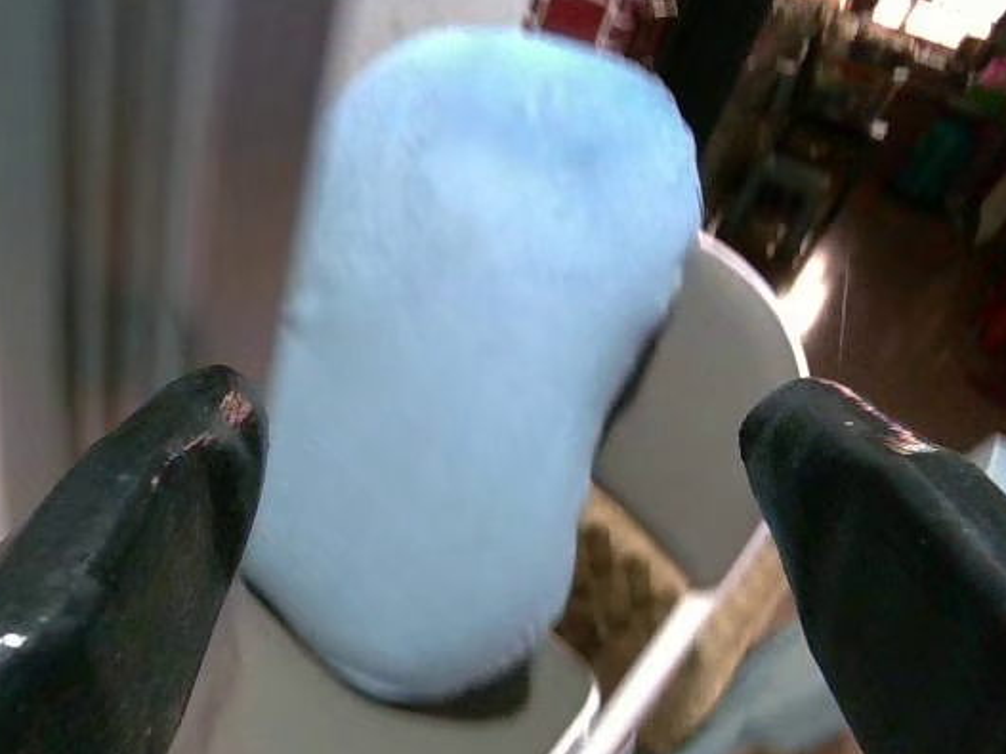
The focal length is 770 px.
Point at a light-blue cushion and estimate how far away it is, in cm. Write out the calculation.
Position in the image: (480, 340)
Opposite edges: (334, 670), (560, 39)
Span in pixels = √((560 - 334)² + (670 - 39)²) = 670 px
True span ≈ 47.4 cm
Depth = focal length × true span / span in pixels = 770 × 47.4 / 670 = 54.5 cm
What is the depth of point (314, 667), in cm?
57.0
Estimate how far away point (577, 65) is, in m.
0.512
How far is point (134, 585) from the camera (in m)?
0.064
